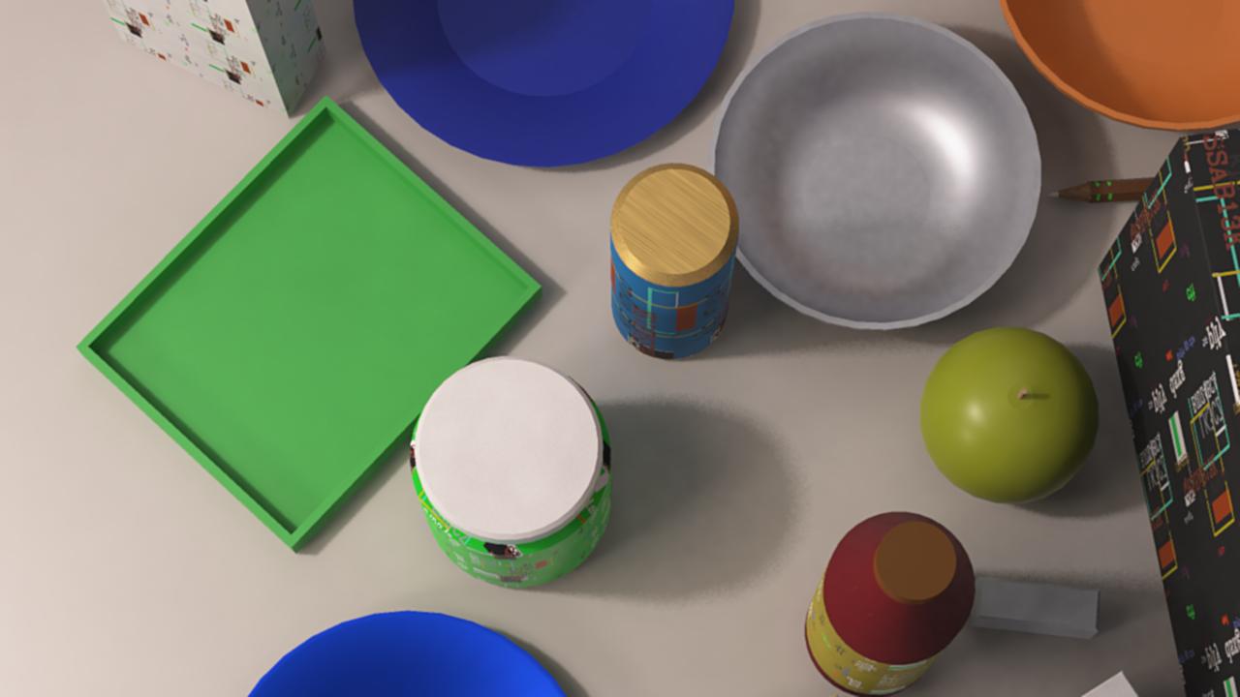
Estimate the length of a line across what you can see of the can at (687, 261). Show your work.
Actual size ~ 5.2 cm
Edges: (610, 261), (734, 261)
Size in the image = 734 - 610 = 124 px
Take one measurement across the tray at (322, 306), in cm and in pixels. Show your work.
Actual size ~ 16.2 cm
Edges: (185, 450), (433, 191)
Size in the image = sqrt((433 - 185)**2 + (450 - 191)**2) = 359 px
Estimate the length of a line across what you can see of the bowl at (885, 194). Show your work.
Actual size ~ 14.6 cm
Edges: (828, 17), (926, 321)
Size in the image = sqrt((926 - 828)**2 + (321 - 17)**2) = 319 px
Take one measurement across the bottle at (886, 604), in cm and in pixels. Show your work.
Actual size ~ 5.7 cm
Edges: (824, 573), (954, 638)
Size in the image = sqrt((954 - 824)**2 + (638 - 573)**2) = 145 px
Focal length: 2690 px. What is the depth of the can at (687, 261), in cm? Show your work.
Distance from the camera = focal length * actual size / size in the image = 2690 * 5.2 / 124 = 112.8 cm
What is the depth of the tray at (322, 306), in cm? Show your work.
Distance from the camera = focal length * actual size / size in the image = 2690 * 16.2 / 359 = 121.4 cm
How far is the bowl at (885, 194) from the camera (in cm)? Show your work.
Distance from the camera = focal length * actual size / size in the image = 2690 * 14.6 / 319 = 123.1 cm
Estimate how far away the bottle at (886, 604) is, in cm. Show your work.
Distance from the camera = focal length * actual size / size in the image = 2690 * 5.7 / 145 = 105.7 cm
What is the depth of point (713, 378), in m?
1.22
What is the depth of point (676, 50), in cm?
125.0
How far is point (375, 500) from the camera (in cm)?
121.1
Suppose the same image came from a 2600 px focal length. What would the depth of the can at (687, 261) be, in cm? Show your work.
Distance from the camera = focal length * actual size / size in the image = 2600 * 5.2 / 124 = 109.0 cm
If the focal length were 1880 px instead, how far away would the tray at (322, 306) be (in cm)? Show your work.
Distance from the camera = focal length * actual size / size in the image = 1880 * 16.2 / 359 = 84.8 cm
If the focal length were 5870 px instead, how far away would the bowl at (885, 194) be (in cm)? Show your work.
Distance from the camera = focal length * actual size / size in the image = 5870 * 14.6 / 319 = 268.7 cm
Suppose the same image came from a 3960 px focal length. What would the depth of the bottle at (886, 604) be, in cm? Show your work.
Distance from the camera = focal length * actual size / size in the image = 3960 * 5.7 / 145 = 155.7 cm
